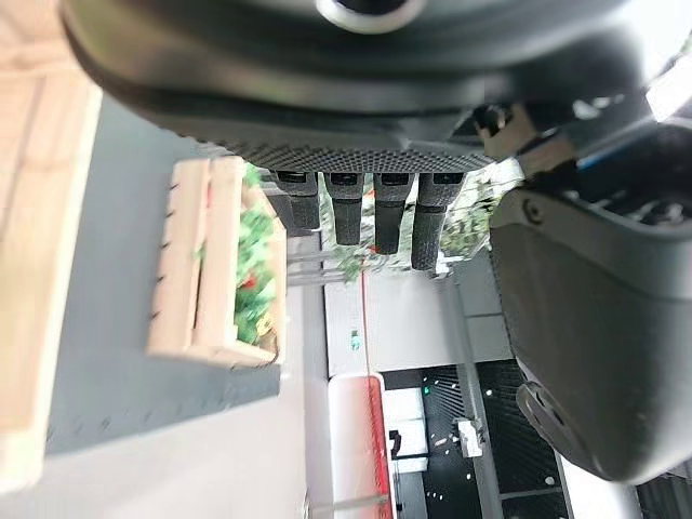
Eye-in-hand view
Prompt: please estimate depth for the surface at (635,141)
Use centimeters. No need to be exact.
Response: 5

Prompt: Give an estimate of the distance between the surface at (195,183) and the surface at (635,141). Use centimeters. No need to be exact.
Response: 72

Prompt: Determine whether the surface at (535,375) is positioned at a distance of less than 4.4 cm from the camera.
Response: No

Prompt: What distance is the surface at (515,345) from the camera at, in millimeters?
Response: 84

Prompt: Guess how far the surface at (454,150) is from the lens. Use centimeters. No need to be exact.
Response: 8

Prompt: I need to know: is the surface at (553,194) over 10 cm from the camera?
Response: No

